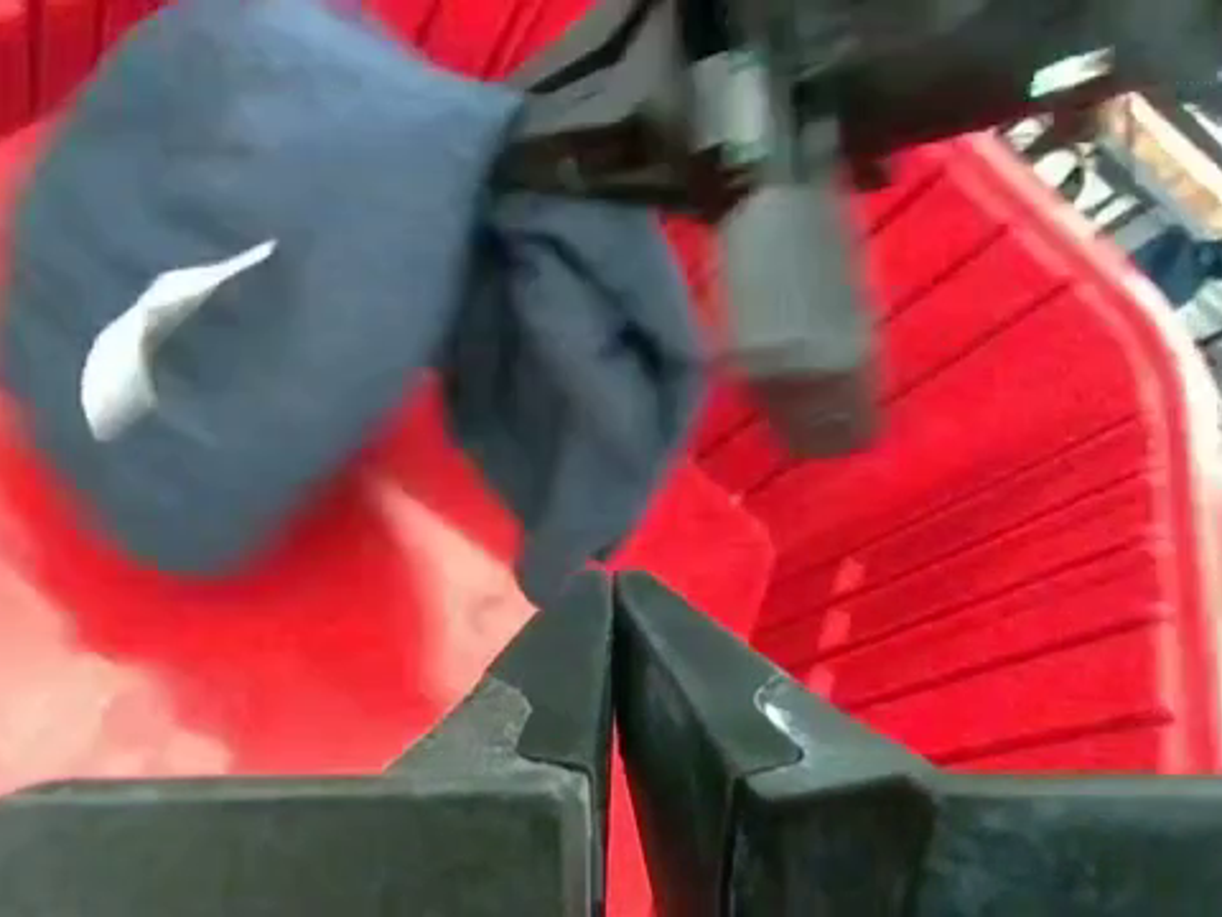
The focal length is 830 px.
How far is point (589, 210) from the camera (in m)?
0.217
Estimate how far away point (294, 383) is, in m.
0.216
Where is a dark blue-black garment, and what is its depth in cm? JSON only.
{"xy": [260, 126], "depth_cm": 20.8}
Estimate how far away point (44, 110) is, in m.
0.303
